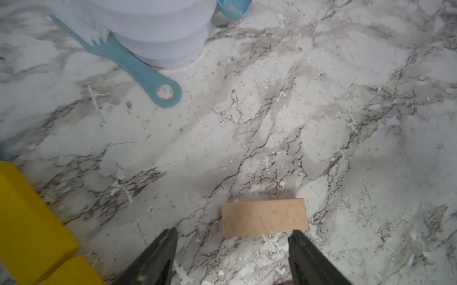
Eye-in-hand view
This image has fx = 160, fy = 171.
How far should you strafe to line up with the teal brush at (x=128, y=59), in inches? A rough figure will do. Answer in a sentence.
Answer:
To line the gripper up with the teal brush at (x=128, y=59), it needs to move 4 inches left.
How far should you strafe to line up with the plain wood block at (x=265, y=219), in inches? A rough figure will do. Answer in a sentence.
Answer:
To line the gripper up with the plain wood block at (x=265, y=219), it needs to move 1 inch right.
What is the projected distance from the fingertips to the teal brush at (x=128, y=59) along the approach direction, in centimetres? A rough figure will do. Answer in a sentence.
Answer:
The approach-axis offset between the TCP and the teal brush at (x=128, y=59) is 12 centimetres.
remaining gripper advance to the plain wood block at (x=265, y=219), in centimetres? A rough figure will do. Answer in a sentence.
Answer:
In the gripper's forward direction, the gap from the tips to the plain wood block at (x=265, y=219) measures 3 centimetres.
